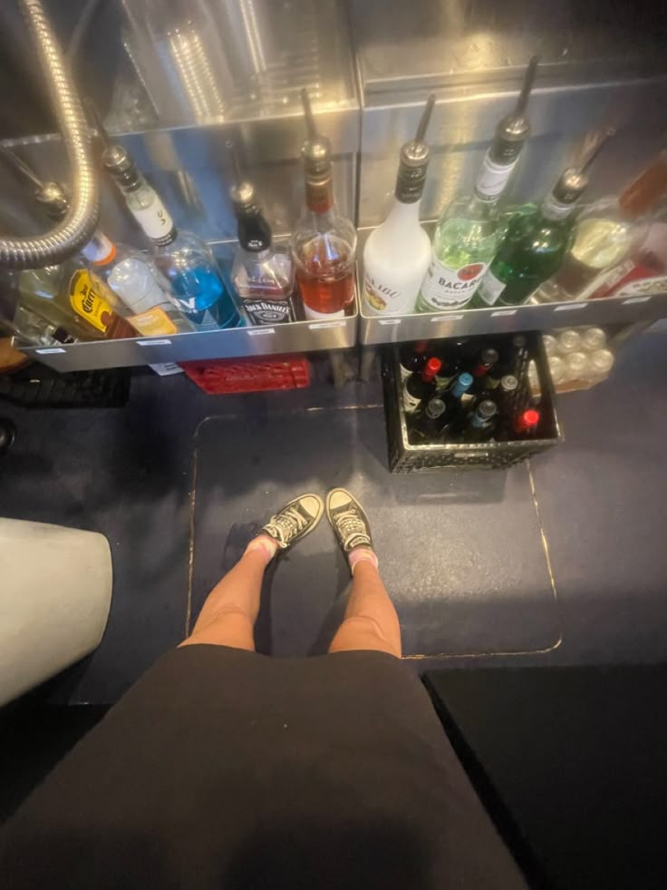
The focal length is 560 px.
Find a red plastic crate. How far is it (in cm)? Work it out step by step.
Location: (248, 374)
Opposite edges: (188, 376), (309, 373)
Size in the image = sqrt((309 - 188)^2 + (376 - 373)^2) = 121 px
Real size ≈ 27.1 cm
Depth = focal length * real size / size in the image = 560 * 27.1 / 121 = 125.4 cm
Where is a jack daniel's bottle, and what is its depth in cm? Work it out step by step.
Location: (260, 263)
Opposite edges: (238, 176), (275, 323)
Size in the image = sqrt((275 - 238)^2 + (323 - 176)^2) = 152 px
Real size ≈ 21.1 cm
Depth = focal length * real size / size in the image = 560 * 21.1 / 152 = 77.7 cm
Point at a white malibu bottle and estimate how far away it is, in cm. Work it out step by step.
Location: (400, 237)
Opposite edges: (385, 315), (429, 97)
Size in the image = sqrt((429 - 385)^2 + (315 - 97)^2) = 222 px
Real size ≈ 28.7 cm
Depth = focal length * real size / size in the image = 560 * 28.7 / 222 = 72.4 cm
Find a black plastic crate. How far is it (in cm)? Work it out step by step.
Location: (469, 449)
Opposite edges: (388, 436), (555, 402)
Size in the image = sqrt((555 - 388)^2 + (436 - 402)^2) = 170 px
Real size ≈ 34.9 cm
Depth = focal length * real size / size in the image = 560 * 34.9 / 170 = 115.0 cm
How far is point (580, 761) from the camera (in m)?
0.847
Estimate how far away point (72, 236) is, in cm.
61.4
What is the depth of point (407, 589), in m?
1.223
